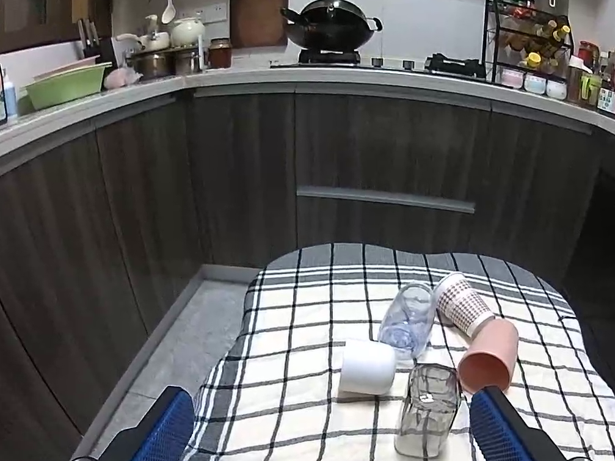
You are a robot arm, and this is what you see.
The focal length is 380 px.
Which horizontal direction does the white cup seen at (367, 367) take toward the patterned paper cup seen at (461, 302) in this image, right or left?
Right.
I'm curious, is the white cup seen at (367, 367) narrower than 4 centimeters? (yes/no)
No.
Compared to the checked cloth seen at (311, 460), does the patterned paper cup seen at (461, 302) lie to the left or the right in this wrist-camera image?
Right.
In the photo, is the pink cup seen at (489, 362) further right or further left than the white cup seen at (367, 367)?
Right.
quick one: in the image, would the checked cloth seen at (311, 460) go down or up to get to the pink cup seen at (489, 362)?
Up.
Which way, up or down in the image, would the white cup seen at (367, 367) have to slide to end up at the checked cloth seen at (311, 460)?
Down.
